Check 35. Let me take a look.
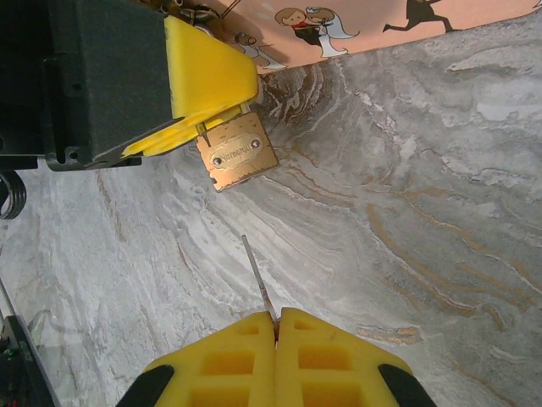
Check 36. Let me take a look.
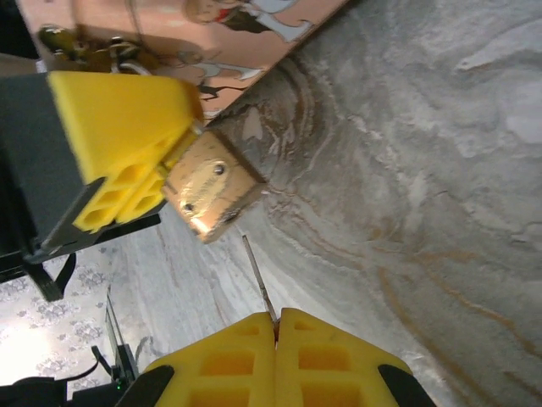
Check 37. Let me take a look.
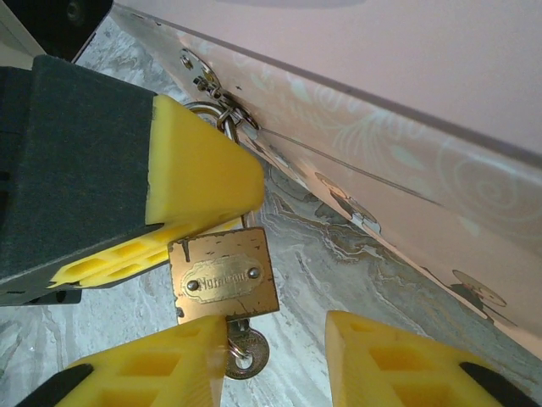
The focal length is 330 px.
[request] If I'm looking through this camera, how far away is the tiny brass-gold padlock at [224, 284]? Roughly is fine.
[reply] ~9 cm
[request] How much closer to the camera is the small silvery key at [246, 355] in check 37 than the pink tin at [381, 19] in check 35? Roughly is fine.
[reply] 3 cm
